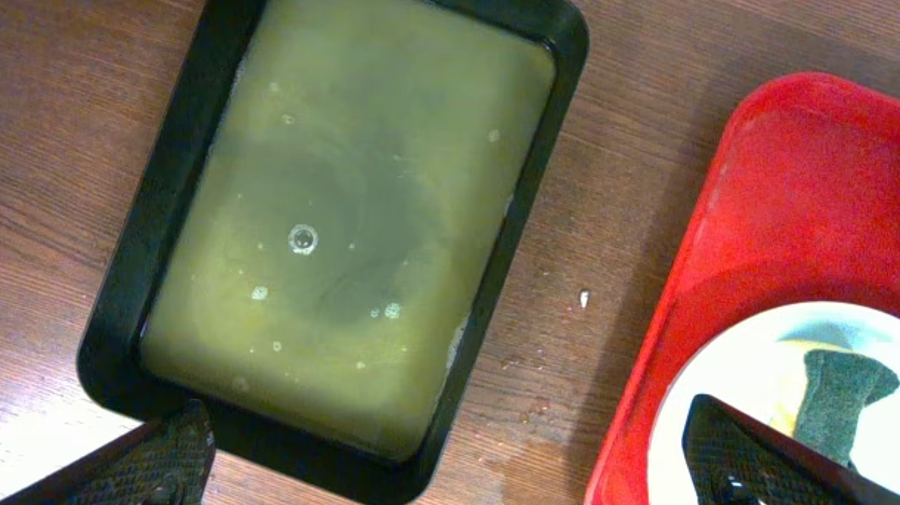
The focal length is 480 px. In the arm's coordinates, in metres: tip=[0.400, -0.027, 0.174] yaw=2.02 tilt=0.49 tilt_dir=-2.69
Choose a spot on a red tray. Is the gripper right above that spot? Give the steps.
Red tray: at (803, 231)
Going straight down, the gripper lands at: (450, 324)
Gap right in the image ≈ 0.204 m
Gap up in the image ≈ 0.056 m
Image right, in the arm's axes = (cos(yaw), sin(yaw)) = (cos(2.02), sin(2.02)) = (-0.434, 0.901)
Image up, in the arm's axes = (-sin(yaw), cos(yaw)) = (-0.901, -0.434)
Move = gap right · image right + gap up · image up = 0.204 · (-0.434, 0.901) + 0.056 · (-0.901, -0.434) = (-0.139, 0.160) m
New position = tip + move = (0.400, -0.027) + (-0.139, 0.160) = (0.261, 0.133) m
Length of the move = √((-0.139)² + 0.160²) = 0.212 m
Lined up (within 0.02 m)? 0.212 ≥ 0.02, so no
